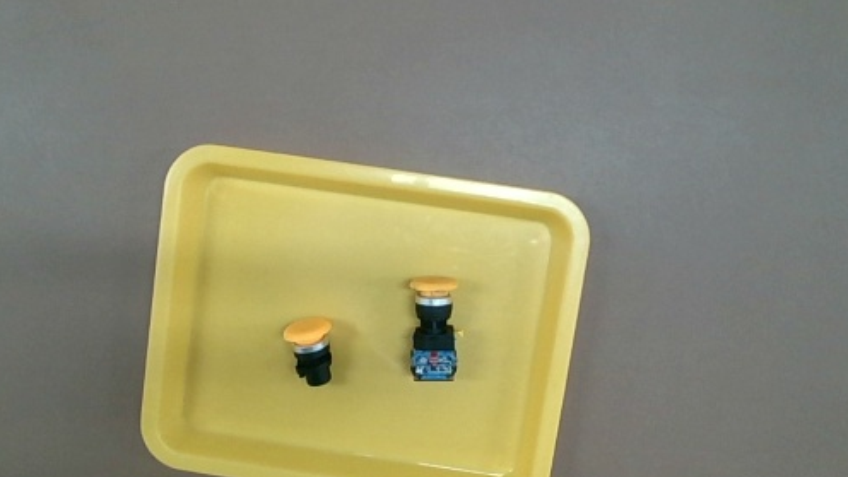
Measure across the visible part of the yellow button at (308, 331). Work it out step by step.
Actual size ≈ 3.7 cm
Opposite edges: (284, 335), (331, 328)
Apparent size = √((331 - 284)² + (335 - 328)²) = 48 px
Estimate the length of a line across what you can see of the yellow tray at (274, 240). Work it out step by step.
Actual size ≈ 33.1 cm
Opposite edges: (153, 299), (568, 362)
Apparent size = √((568 - 153)² + (362 - 299)²) = 420 px
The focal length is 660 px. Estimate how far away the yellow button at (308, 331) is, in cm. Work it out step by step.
Distance = focal length · actual size / apparent size = 660 · 3.7 / 48 = 50.9 cm
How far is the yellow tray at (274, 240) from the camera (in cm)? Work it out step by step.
Distance = focal length · actual size / apparent size = 660 · 33.1 / 420 = 52.0 cm
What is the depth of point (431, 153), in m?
0.531
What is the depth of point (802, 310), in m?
0.527
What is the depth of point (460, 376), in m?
0.547
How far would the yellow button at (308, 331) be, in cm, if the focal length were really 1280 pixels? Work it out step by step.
Distance = focal length · actual size / apparent size = 1280 · 3.7 / 48 = 98.7 cm
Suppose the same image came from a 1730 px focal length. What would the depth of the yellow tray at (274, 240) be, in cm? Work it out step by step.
Distance = focal length · actual size / apparent size = 1730 · 33.1 / 420 = 136.3 cm
